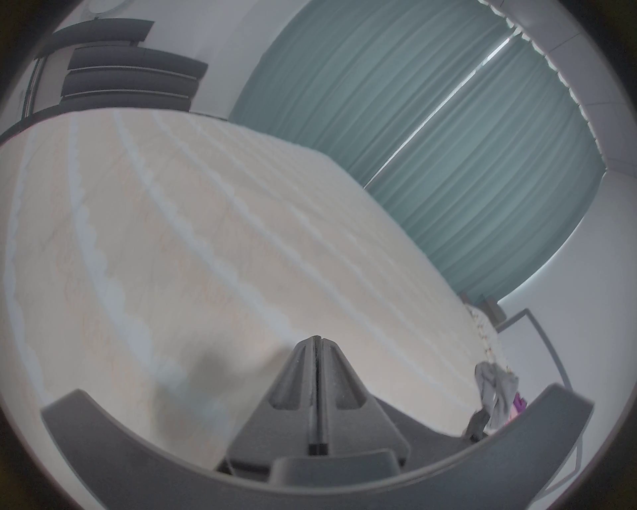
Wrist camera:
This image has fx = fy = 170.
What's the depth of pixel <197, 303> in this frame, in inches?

I'd say 3.9 in.

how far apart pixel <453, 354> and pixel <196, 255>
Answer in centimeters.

Estimated: 53.5 cm.

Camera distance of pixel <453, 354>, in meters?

Roughly 0.319 m from the viewpoint.

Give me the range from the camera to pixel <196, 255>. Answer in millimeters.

That's 118 mm.

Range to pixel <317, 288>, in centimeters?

Approximately 18.2 cm.

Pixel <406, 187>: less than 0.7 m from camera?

No.

